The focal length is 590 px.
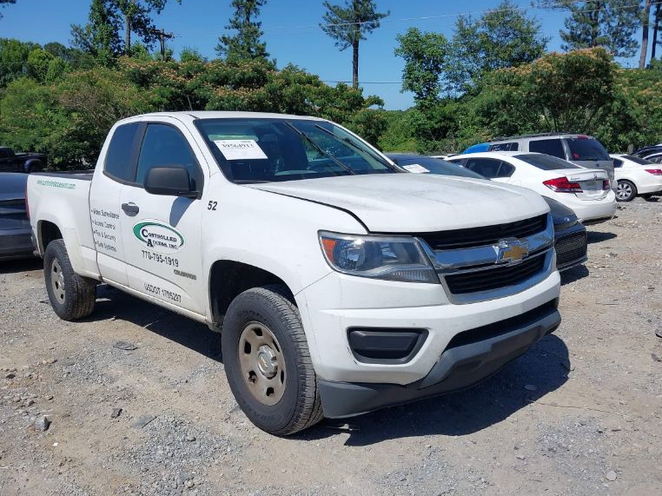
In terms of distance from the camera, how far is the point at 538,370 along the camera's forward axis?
444cm

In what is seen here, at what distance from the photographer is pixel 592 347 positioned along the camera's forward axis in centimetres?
492

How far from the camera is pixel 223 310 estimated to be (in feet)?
12.9

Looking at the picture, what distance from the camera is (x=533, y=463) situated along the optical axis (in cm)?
322

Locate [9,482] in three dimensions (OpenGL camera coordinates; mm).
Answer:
(-1748, -1274, -3198)

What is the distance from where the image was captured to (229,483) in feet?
10.3

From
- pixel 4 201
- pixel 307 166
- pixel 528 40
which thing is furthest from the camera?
pixel 528 40

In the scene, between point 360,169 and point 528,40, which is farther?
point 528,40

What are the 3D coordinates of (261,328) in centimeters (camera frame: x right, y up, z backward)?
(-41, -47, -348)

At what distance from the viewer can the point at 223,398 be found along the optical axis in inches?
163

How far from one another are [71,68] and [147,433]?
148 ft

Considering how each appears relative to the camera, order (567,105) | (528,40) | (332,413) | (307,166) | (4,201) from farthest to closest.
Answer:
(528,40)
(567,105)
(4,201)
(307,166)
(332,413)

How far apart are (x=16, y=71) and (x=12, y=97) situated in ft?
141

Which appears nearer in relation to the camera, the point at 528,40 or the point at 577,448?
the point at 577,448

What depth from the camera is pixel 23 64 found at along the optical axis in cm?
6828

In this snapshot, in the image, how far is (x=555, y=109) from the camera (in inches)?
1008

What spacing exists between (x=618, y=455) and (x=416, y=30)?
40089 millimetres

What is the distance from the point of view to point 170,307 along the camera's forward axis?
4.36 meters

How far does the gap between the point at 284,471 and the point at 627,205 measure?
48.3 feet

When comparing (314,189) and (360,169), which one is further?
(360,169)

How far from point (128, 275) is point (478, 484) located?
3.10 meters

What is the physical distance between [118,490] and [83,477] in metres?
0.27

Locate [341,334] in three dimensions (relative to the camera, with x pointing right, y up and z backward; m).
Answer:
(0.05, -0.43, -2.96)
